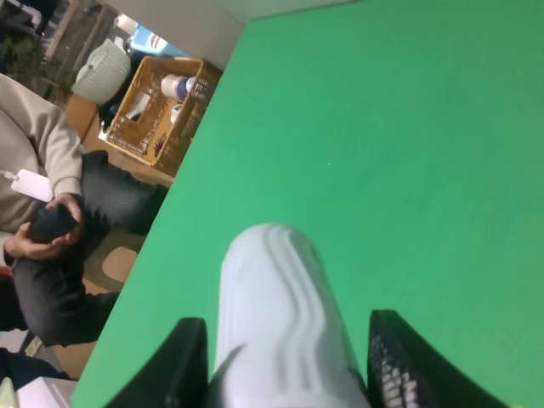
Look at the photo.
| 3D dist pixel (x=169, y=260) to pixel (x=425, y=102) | 36.7 centimetres. |
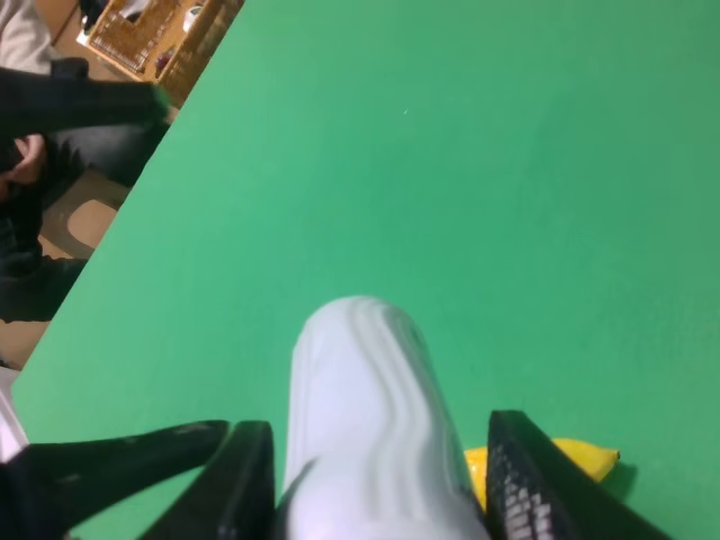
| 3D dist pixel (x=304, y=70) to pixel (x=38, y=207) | 92.8 centimetres. |
